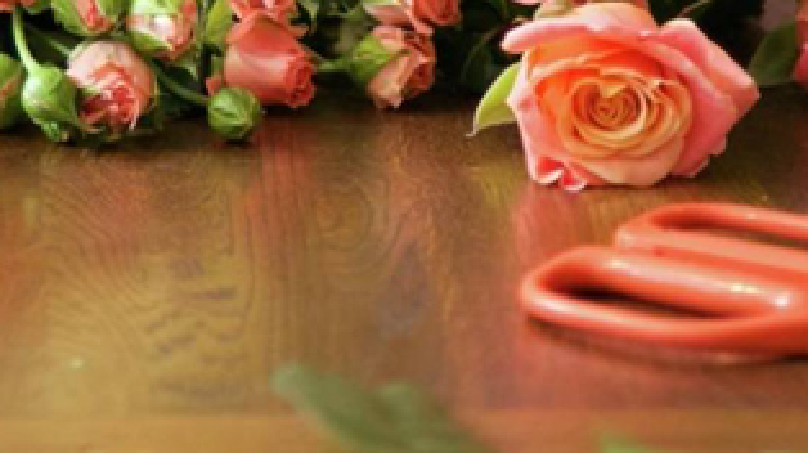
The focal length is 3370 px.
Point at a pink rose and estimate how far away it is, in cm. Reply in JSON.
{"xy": [621, 96], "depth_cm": 90.5}
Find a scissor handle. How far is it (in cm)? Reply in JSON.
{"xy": [701, 307], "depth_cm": 83.3}
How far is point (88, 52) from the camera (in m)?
0.941
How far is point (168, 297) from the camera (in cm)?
85.9
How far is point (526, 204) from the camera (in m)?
0.905
